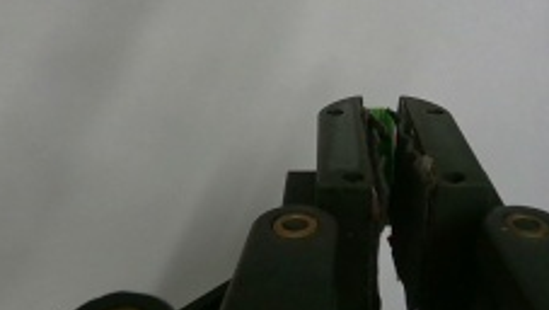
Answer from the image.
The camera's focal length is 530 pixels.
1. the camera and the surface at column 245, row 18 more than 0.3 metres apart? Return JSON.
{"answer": false}
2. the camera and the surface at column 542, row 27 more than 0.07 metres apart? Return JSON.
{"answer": true}
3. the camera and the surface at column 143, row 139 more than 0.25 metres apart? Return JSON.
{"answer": false}
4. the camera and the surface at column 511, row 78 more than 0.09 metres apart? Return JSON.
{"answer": true}
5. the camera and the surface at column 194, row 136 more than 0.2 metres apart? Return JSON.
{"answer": false}
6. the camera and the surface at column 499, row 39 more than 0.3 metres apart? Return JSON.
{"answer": false}
